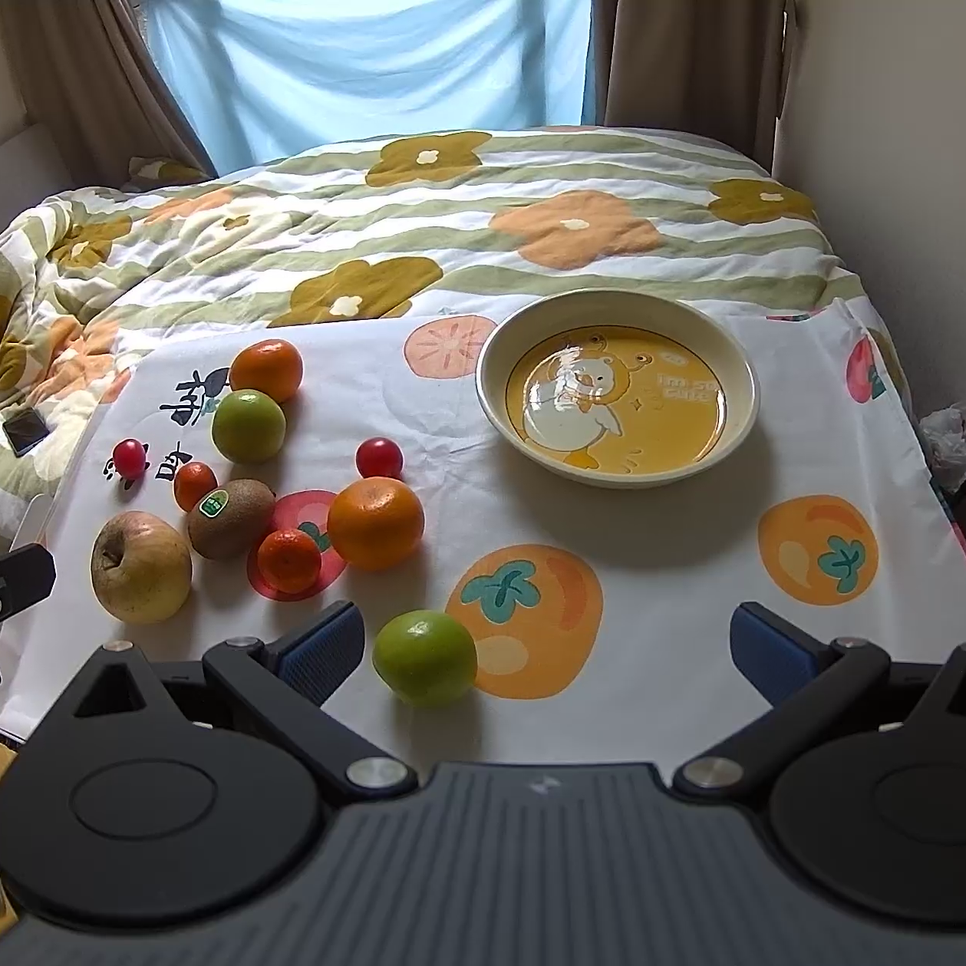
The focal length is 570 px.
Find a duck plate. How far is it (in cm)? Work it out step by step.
Position in the image: (736, 361)
Edges: (476, 383), (758, 395)
Size in pixels = sqrt((758 - 476)^2 + (395 - 383)^2) = 282 px
True size ≈ 20.0 cm
Distance from the camera = focal length * true size / size in pixels = 570 * 20.0 / 282 = 40.4 cm
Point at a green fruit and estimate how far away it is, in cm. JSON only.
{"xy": [425, 657], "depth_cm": 26.6}
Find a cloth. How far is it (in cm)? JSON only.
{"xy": [690, 553], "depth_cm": 34.8}
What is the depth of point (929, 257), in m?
0.820
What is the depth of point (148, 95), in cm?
111.5
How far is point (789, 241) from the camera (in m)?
0.877
